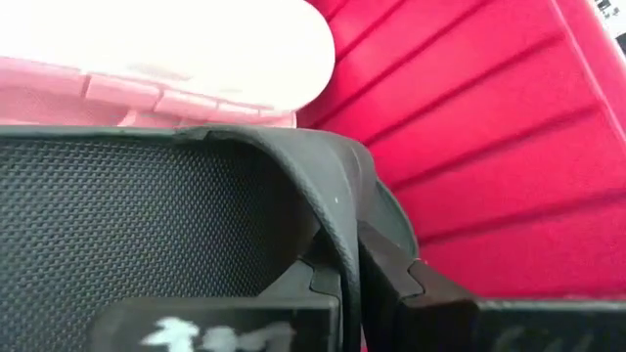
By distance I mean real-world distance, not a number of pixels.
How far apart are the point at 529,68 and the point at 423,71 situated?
0.161 feet

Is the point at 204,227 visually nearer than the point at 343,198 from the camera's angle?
No

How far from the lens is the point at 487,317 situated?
3.4 cm

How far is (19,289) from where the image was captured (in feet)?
0.30

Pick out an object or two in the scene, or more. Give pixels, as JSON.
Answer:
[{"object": "pink slide", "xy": [167, 59]}]

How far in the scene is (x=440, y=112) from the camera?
15.6 centimetres

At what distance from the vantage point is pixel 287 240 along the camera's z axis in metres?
0.13

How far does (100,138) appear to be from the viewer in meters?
0.10

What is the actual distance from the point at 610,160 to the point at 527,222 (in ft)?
0.12

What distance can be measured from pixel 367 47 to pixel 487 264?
135 millimetres

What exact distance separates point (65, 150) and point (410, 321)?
11.1cm

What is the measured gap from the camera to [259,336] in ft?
0.11

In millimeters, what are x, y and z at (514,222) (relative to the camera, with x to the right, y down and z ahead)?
(84, 19, 132)

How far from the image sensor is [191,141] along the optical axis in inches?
4.61

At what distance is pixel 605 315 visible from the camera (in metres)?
0.03

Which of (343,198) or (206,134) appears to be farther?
(206,134)

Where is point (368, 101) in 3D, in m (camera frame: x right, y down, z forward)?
(0.032, -0.046, 0.191)

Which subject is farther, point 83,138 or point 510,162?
point 510,162
